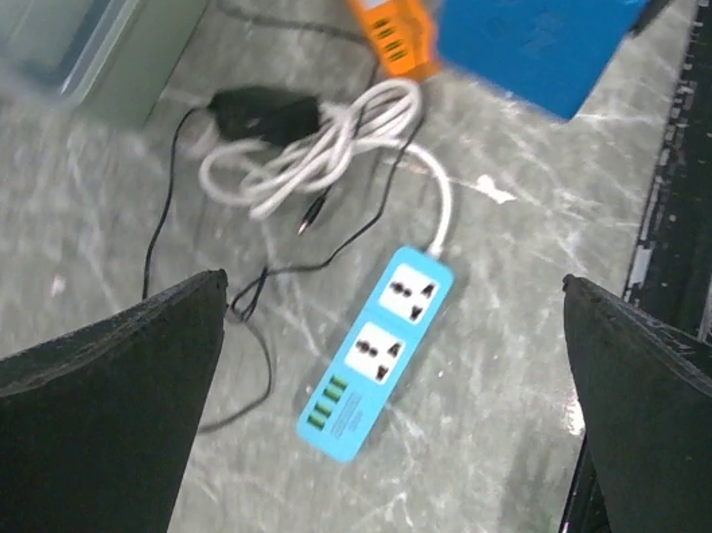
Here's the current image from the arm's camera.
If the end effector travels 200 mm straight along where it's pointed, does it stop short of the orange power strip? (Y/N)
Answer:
Y
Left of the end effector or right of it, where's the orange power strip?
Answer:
left
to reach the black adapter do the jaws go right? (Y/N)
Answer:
N
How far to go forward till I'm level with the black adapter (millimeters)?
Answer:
237
